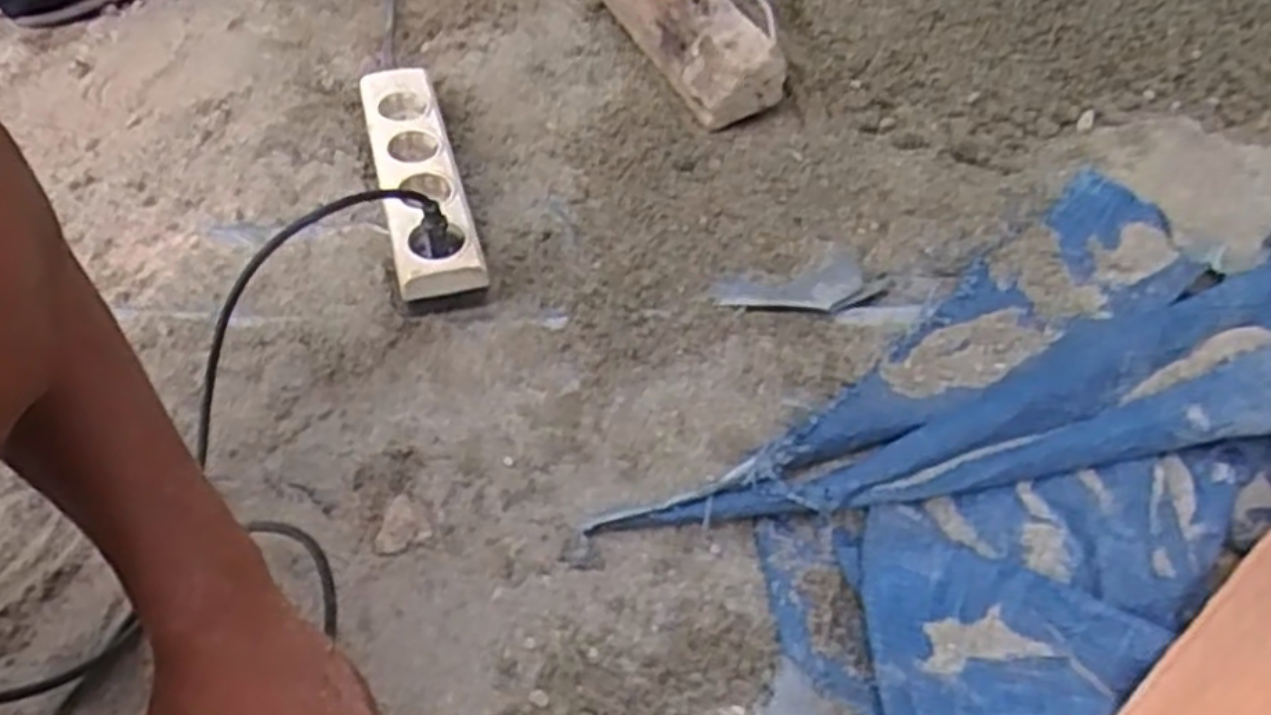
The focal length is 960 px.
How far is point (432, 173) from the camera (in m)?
0.695
